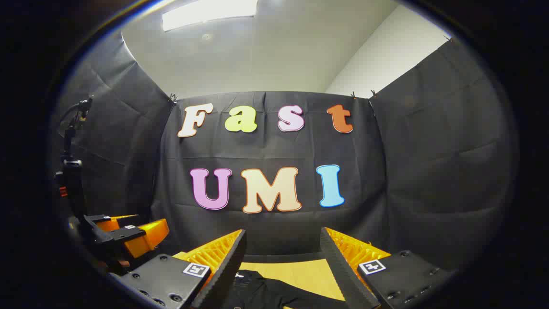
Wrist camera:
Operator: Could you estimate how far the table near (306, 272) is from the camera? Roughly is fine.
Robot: I'd estimate 54cm.
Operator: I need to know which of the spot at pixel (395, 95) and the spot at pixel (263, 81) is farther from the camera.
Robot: That's the spot at pixel (263, 81).
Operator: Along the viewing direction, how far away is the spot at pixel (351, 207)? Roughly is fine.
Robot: Somewhere near 88cm.
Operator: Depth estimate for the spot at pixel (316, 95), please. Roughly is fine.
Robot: Maybe 121cm.
